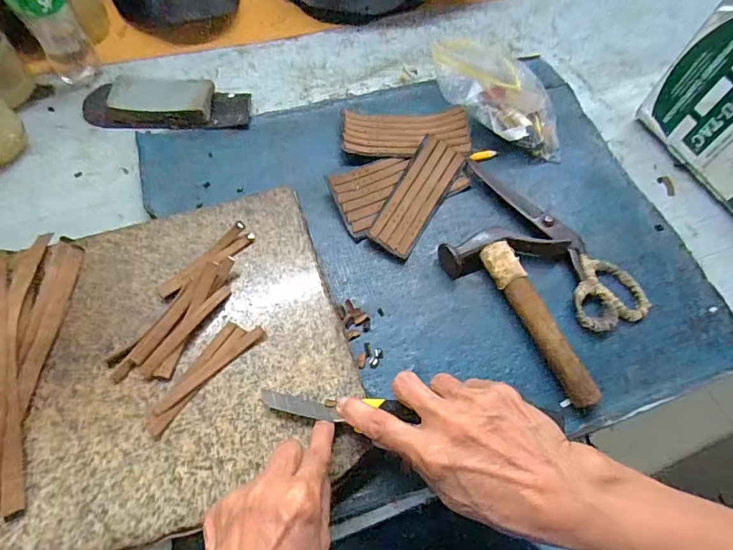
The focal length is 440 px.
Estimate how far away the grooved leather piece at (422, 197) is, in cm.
45.0
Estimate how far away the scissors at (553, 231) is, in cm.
44.0
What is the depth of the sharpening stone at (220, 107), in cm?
48.9
